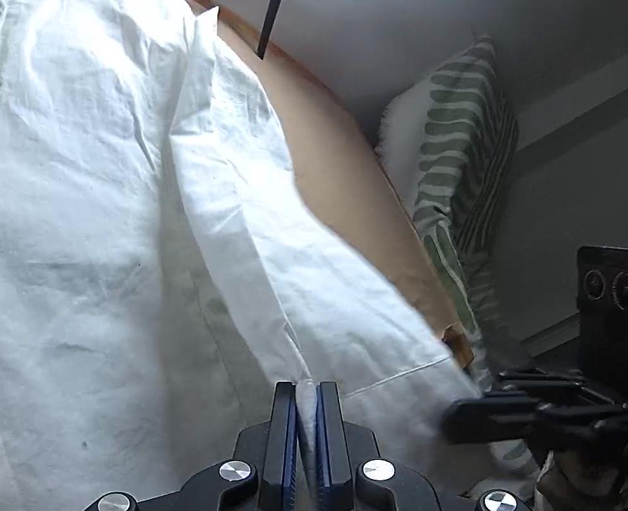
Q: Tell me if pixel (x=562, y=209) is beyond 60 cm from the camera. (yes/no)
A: Yes.
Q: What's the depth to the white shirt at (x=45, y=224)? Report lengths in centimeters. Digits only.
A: 13.1
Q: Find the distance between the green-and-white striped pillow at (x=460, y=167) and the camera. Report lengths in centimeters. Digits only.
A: 74.1
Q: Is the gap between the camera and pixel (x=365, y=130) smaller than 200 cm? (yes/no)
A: Yes.
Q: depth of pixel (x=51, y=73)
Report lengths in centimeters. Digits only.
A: 16.5
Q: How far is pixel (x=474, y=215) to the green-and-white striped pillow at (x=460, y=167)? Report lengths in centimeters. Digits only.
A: 21.6
